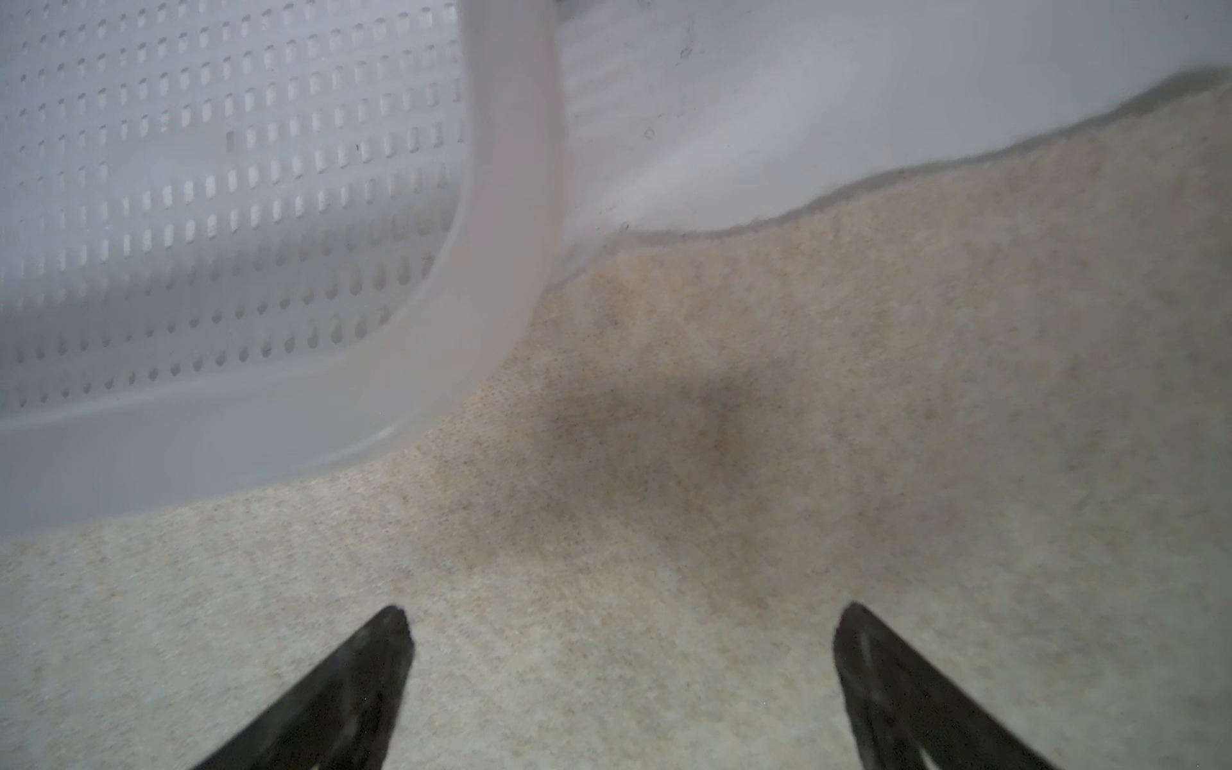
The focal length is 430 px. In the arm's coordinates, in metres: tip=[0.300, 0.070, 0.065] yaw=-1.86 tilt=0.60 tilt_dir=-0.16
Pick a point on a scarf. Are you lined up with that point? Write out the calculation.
Scarf: at (899, 90)
Where the gripper would land if lowered straight down: (629, 563)
Gap right in the image ~ 0.100 m
Gap up in the image ~ 0.160 m
Image right, in the arm's axes = (cos(yaw), sin(yaw)) = (cos(-1.86), sin(-1.86)) = (-0.285, -0.958)
Image up, in the arm's axes = (-sin(yaw), cos(yaw)) = (0.958, -0.285)
Move = gap right * image right + gap up * image up = 0.100 * (-0.285, -0.958) + 0.160 * (0.958, -0.285) = (0.125, -0.141) m
Goal = tip + move = (0.300, 0.070) + (0.125, -0.141) = (0.425, -0.071) m
Distance to move = sqrt(0.125**2 + (-0.141)**2) = 0.188 m
Lined up (within 0.02 m)? 0.188 >= 0.02, so no
